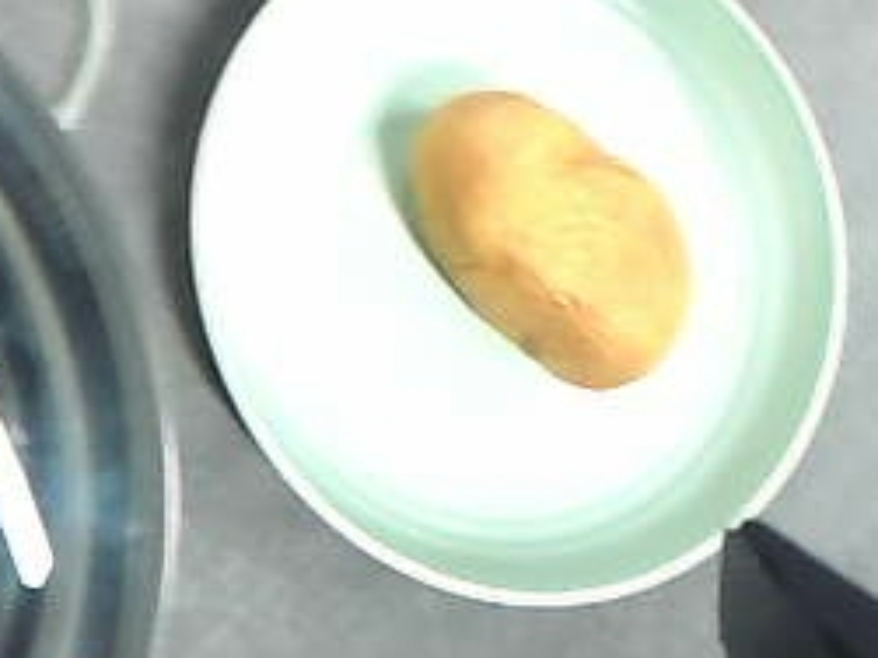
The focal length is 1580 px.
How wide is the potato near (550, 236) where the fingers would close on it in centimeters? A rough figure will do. I'd say 6 centimeters.
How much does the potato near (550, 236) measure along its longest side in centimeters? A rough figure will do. 9 centimeters or so.
